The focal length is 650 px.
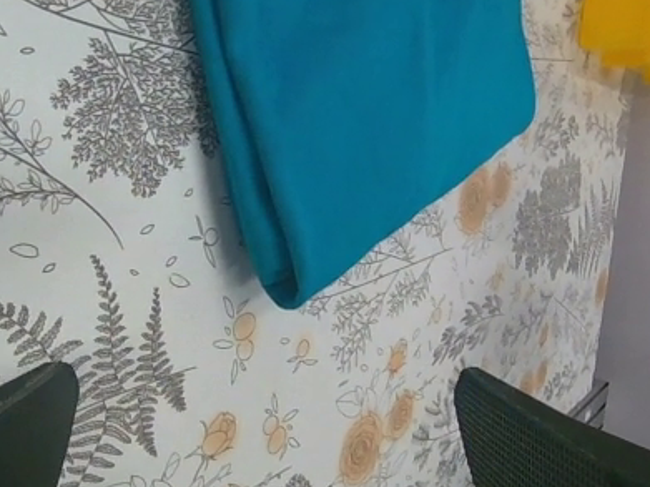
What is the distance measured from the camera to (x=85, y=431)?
0.648 ft

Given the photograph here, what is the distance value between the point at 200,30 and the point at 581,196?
47.6cm

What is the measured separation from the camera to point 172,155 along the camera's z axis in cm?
21.5

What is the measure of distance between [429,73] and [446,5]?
36mm

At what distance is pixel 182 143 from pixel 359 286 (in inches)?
5.24

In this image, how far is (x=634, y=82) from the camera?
27.48 inches

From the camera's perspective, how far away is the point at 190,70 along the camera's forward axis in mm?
218

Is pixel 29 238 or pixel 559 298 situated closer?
pixel 29 238

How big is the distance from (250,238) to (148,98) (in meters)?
0.057

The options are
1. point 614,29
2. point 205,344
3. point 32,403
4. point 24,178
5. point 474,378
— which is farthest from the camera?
point 614,29

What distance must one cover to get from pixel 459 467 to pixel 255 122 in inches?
13.24

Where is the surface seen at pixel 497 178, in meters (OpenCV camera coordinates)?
(0.112, -0.042, 0.443)

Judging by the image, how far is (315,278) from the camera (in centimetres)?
23.5

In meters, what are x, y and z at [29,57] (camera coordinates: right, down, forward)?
(-0.079, -0.050, 0.171)

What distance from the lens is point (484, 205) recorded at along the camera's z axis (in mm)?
433

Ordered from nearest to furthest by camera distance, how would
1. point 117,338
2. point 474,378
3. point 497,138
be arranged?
point 474,378, point 117,338, point 497,138

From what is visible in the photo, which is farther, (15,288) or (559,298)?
(559,298)

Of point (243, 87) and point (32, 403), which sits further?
point (243, 87)

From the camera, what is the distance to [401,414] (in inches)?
14.78

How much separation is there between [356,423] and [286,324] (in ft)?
0.290

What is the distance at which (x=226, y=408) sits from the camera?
0.252 meters

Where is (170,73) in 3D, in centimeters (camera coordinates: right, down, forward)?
(-5.0, -5.4, 21.1)

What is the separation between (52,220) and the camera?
181mm
